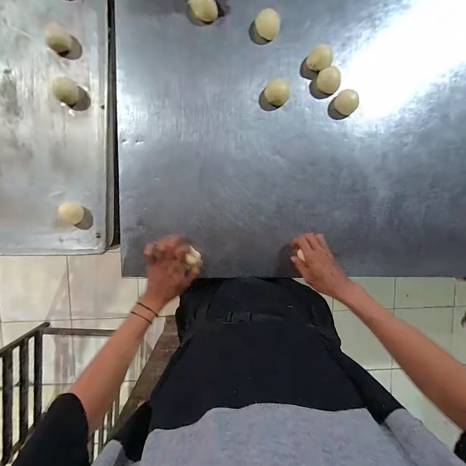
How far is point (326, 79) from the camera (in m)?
0.526
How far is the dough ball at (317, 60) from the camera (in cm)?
53.7
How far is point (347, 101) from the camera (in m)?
0.535
